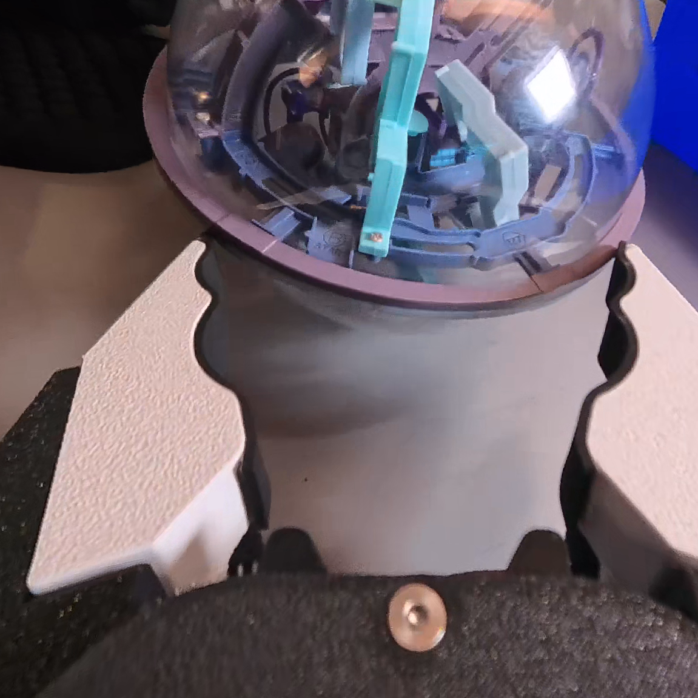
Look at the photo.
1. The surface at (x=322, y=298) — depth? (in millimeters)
Approximately 126 mm.
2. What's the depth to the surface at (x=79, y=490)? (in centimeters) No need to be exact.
Approximately 8 cm.
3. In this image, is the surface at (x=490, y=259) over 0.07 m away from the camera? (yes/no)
Yes.
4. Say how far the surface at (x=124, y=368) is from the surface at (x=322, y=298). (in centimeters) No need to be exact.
Approximately 5 cm.
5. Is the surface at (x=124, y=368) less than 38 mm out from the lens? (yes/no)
No.
